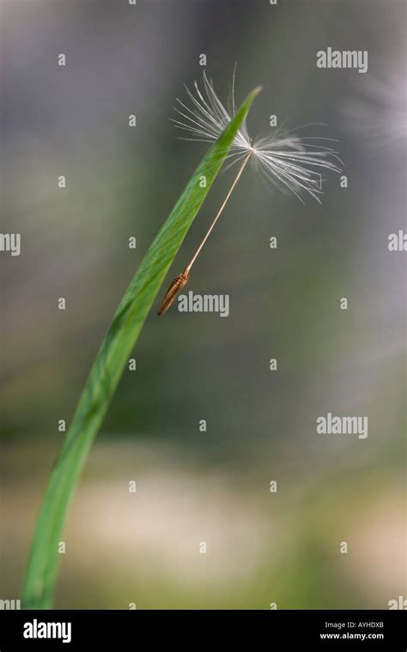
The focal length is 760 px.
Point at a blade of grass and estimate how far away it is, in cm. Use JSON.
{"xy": [112, 371], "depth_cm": 5.1}
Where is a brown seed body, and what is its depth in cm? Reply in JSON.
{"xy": [173, 291], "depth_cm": 6.1}
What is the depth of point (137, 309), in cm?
5.0
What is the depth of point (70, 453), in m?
0.048
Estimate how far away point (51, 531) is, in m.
0.049
